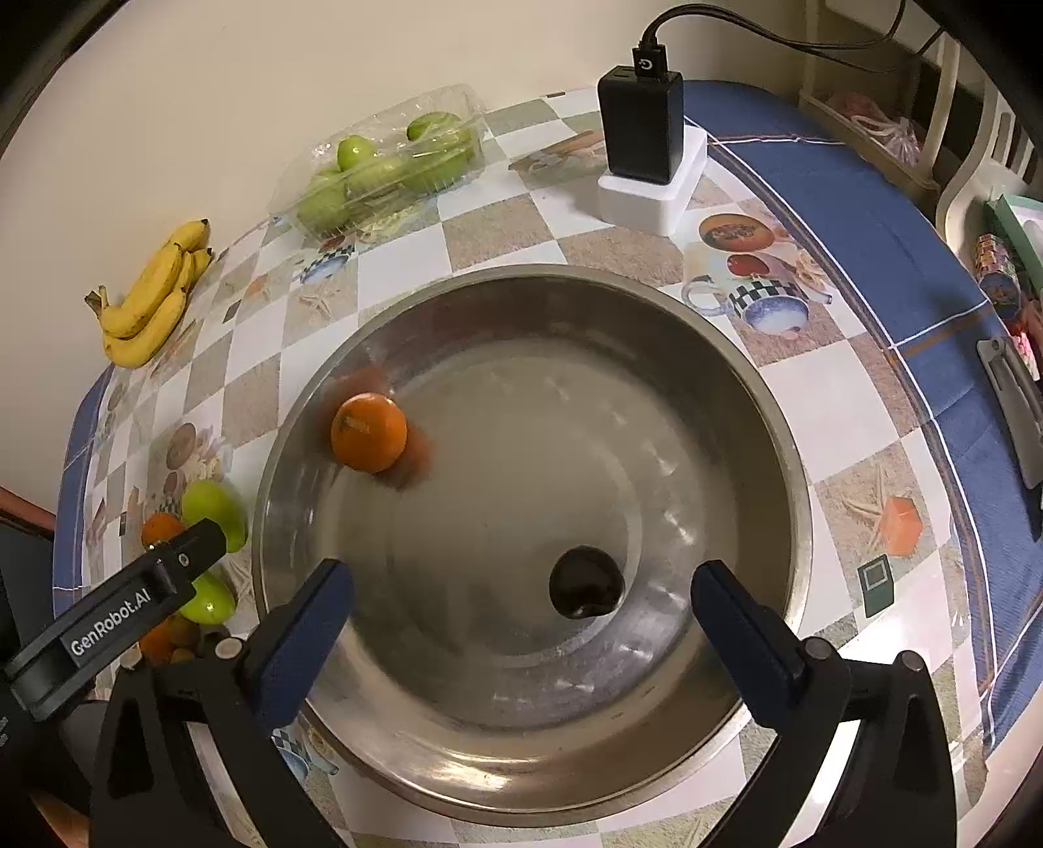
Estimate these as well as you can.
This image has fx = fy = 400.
In standard image coordinates, where y grows downward, which of the orange located at (369, 432) or the dark plum has the larger y value? -> the dark plum
From the camera's viewpoint, on which side of the dark plum is the orange located at (369, 432) located: right or left? -> left
Suppose I flip the picture like a mirror. Where does the dark plum land relative to the orange located at (369, 432): left or right? -> left
If I push the steel bowl located at (770, 418) from its right side, will it move away from the centre or toward the centre of the photo? -> toward the centre
